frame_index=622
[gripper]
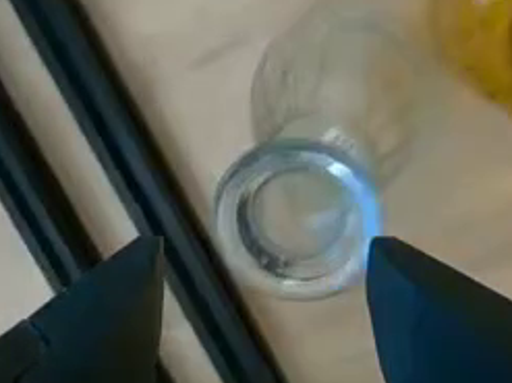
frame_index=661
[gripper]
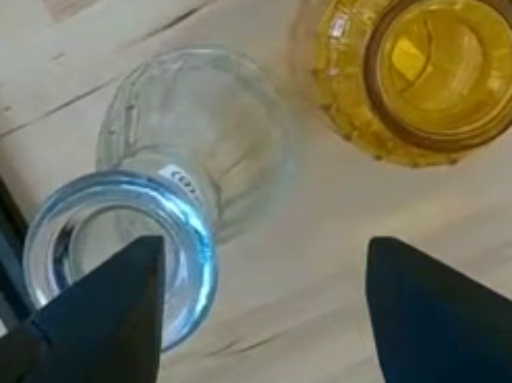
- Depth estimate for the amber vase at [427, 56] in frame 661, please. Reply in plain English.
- I'd estimate 146mm.
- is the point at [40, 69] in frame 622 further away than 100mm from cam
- yes
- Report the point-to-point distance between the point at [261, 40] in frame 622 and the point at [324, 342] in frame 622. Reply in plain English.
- Just about 139mm.
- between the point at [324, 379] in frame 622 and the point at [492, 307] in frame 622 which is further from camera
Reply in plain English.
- I'd go with the point at [324, 379] in frame 622.
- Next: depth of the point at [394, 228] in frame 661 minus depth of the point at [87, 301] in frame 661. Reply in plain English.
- The point at [394, 228] in frame 661 is farther by 184mm.
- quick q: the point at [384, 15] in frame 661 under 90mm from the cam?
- no
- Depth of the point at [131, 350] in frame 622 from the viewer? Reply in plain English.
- That's 78mm.
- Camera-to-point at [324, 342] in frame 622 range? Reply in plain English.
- Its depth is about 311mm.
